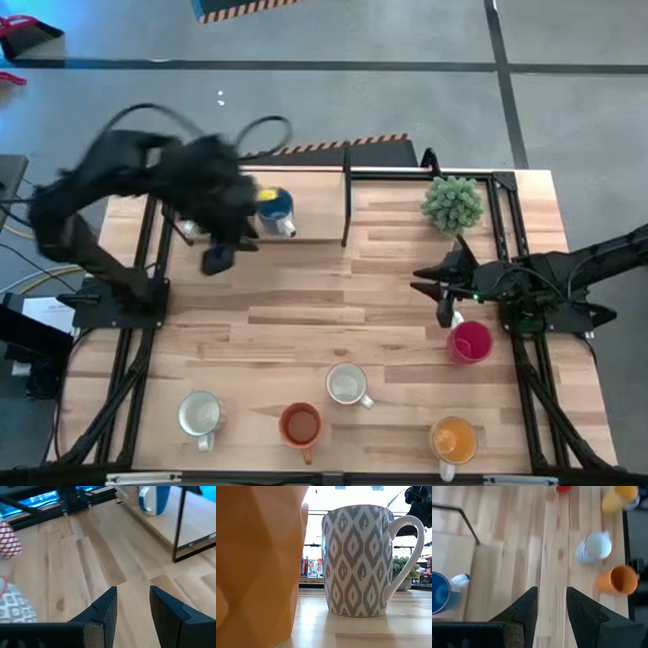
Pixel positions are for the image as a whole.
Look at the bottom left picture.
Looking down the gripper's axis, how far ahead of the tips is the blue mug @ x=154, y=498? 11.8 in
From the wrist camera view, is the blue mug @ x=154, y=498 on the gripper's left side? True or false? false
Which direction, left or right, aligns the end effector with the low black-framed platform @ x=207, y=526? right
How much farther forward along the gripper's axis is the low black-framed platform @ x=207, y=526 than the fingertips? 9.8 in
